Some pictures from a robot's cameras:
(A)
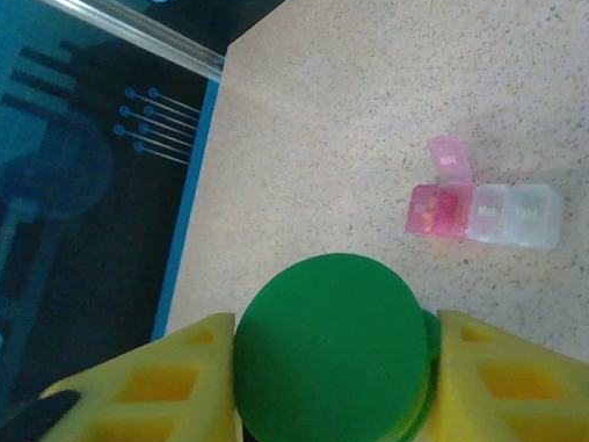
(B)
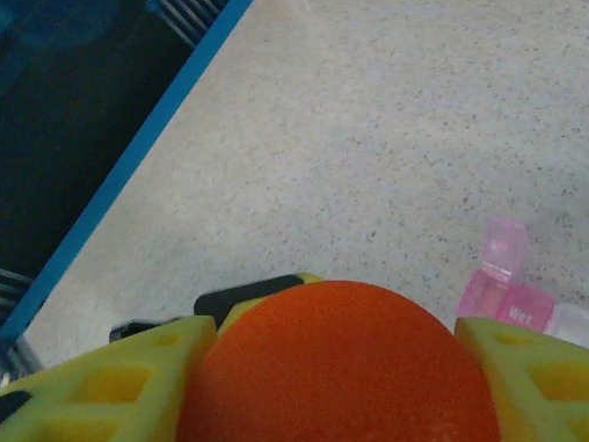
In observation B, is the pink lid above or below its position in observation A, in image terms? below
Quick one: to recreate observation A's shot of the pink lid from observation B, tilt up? no
